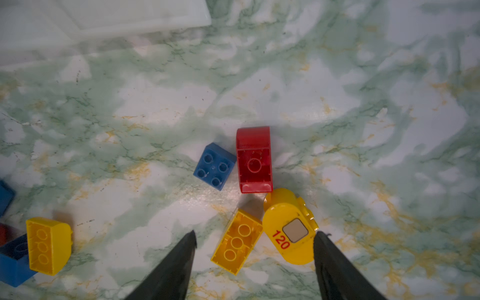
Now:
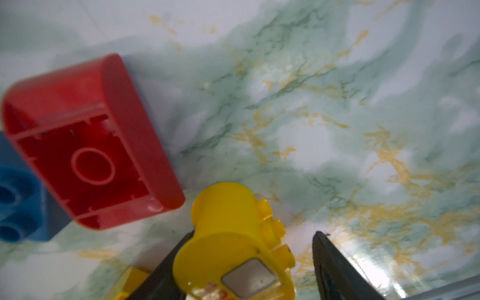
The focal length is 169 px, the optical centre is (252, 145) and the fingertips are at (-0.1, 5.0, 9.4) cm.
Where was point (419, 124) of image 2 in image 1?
[402, 184]
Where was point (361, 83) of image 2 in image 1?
[369, 156]
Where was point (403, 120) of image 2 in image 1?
[392, 180]
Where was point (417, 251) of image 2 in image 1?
[406, 275]
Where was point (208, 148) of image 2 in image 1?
[288, 169]
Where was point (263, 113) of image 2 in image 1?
[318, 159]
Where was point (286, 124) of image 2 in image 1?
[328, 167]
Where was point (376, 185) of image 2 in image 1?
[375, 214]
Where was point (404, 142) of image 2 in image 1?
[393, 192]
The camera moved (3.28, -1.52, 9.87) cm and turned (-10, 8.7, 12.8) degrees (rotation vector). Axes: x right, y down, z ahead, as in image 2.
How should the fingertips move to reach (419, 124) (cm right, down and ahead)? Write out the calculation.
In image 1: (402, 184)
Lens distortion: small
With the camera's turn undone = (402, 184) rotated by (10, -8.7, -12.8) degrees = (362, 124)
Parallax in x = 362 − 419 = -57 px
Pixels from centre = 362 − 252 = 110 px
Depth = (focal length × move right − pixels from centre × move ahead) / parallax = (169 × 3.28 − 110 × 9.87) / (-57) = (554.32 − 1085.7) / (-57) = -531.38 / (-57) = 9.3 cm
Right of the camera = (x − centre x) × depth / focal length = (419 − 252) × 9.3 / 169 = 9.2 cm
Down from the camera = (y − centre y) × depth / focal length = (124 − 145) × 9.3 / 169 = -1.2 cm
Offset = (right, down, depth) − fingertips = (9.2, -1.2, 9.3) − (-0.1, 5.0, 9.4) = (9.3, -6.2, -0.1) cm
Is that point where the fingertips would close? no
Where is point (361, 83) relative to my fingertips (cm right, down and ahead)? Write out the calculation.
In image 1: (369, 156)
Lens distortion: small
With the camera's turn undone = (369, 156) rotated by (10, -8.7, -12.8) degrees = (332, 105)
Parallax in x = 332 − 361 = -29 px
Pixels from centre = 332 − 252 = 80 px
Depth = (focal length × move right − pixels from centre × move ahead) / parallax = (169 × 3.28 − 80 × 9.87) / (-29) = (554.32 − 789.6) / (-29) = -235.28 / (-29) = 8.1 cm
Right of the camera ≈ 5.2 cm
Down from the camera ≈ -2.8 cm
Offset = (right, down, depth) − fingertips = (5.2, -2.8, 8.1) − (-0.1, 5.0, 9.4) = (5.3, -7.8, -1.3) cm
Is that point where the fingertips would close? no
